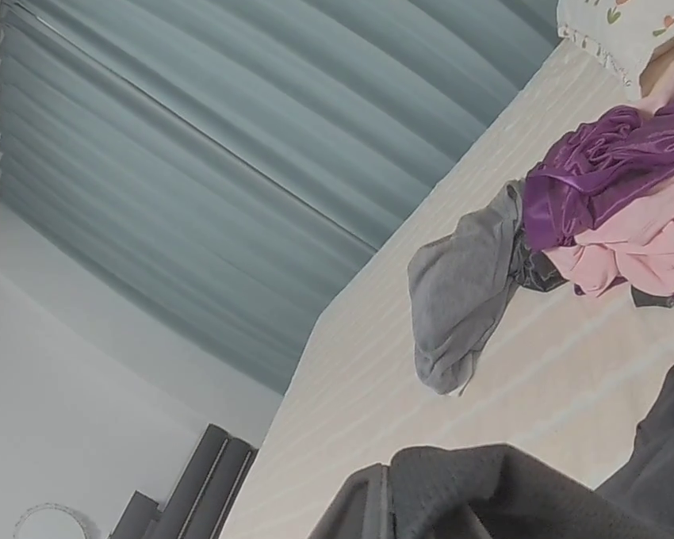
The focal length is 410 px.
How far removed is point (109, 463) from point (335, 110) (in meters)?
2.674

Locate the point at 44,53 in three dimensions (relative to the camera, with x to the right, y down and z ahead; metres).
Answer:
(-1.634, -1.151, 1.846)

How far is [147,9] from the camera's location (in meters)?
1.565

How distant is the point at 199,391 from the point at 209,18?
234.1cm

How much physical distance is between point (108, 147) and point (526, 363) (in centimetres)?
237.0

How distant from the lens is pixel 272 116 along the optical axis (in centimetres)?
172.4

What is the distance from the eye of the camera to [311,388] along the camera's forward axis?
1275 mm

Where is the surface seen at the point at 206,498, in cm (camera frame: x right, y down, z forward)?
(-86.9, 147.5, 243.7)

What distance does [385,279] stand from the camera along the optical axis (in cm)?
123.5

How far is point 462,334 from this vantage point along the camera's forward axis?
536 millimetres

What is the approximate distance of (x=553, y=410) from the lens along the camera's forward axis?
34.9cm

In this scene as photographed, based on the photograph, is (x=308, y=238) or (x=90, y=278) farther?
(x=90, y=278)

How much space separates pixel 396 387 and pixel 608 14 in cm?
72.6

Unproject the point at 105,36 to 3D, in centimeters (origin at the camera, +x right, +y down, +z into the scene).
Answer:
(-114.6, -110.4, 169.7)

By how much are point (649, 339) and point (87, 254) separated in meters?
3.230

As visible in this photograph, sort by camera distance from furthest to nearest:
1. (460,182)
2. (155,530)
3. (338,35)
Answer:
(155,530)
(338,35)
(460,182)

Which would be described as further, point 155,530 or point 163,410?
point 163,410

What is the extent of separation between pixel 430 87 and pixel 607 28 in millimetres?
999

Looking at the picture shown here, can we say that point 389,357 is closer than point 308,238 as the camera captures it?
Yes

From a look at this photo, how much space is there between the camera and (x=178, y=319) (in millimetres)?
2875

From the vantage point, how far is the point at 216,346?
292.9 cm

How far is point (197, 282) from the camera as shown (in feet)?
8.393

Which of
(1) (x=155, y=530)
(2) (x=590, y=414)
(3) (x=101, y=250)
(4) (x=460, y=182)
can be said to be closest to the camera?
(2) (x=590, y=414)
